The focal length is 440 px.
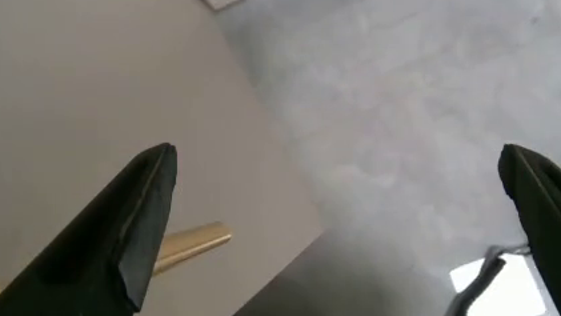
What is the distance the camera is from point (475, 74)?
2.297ft

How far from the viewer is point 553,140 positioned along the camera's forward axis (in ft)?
2.204

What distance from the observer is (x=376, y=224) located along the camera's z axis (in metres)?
0.732

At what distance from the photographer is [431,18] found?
28.33 inches

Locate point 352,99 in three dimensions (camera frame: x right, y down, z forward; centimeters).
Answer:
(12.5, -10.1, 74.5)

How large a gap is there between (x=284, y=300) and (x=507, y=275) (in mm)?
376

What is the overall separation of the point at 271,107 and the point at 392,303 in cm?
39.9

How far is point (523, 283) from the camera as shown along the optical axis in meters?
0.675

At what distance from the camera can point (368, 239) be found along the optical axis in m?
0.736

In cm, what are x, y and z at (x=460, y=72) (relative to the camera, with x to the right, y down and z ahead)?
(29.9, -14.2, 70.5)

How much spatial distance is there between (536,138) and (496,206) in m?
0.127

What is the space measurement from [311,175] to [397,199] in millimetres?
154

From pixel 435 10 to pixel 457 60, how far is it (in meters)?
0.094

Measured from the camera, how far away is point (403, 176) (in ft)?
2.371

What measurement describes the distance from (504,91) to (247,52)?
446 millimetres

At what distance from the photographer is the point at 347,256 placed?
0.745m

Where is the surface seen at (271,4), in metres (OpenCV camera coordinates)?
(-0.015, -0.275, 0.789)

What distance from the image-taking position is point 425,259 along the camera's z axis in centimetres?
71.2
